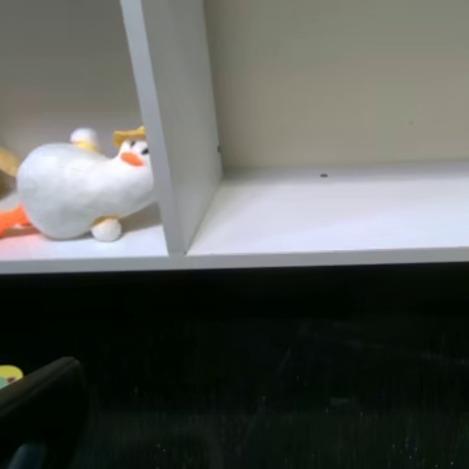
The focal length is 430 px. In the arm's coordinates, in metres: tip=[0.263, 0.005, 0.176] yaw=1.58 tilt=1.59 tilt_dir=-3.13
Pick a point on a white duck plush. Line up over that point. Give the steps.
White duck plush: pixel (84, 189)
Where the gripper would land: below the picture
Gap right in the picture ~ -0.164 m
Gap up in the picture ~ 0.228 m
Picture right, in the arm's axes = (cos(yaw), sin(yaw)) = (cos(1.58), sin(1.58)) = (-0.009, 1.000)
Picture up, in the arm's axes = (-sin(yaw), cos(yaw)) = (-1.000, -0.009)
Move = gap right * picture right + gap up * picture up = -0.164 * (-0.009, 1.000) + 0.228 * (-1.000, -0.009) = (-0.227, -0.166) m
New position = tip + move = (0.263, 0.005) + (-0.227, -0.166) = (0.036, -0.161) m
Distance to move = sqrt((-0.227)**2 + (-0.166)**2) = 0.281 m
Lined up already (within 0.02 m)? 0.281 >= 0.02, so no
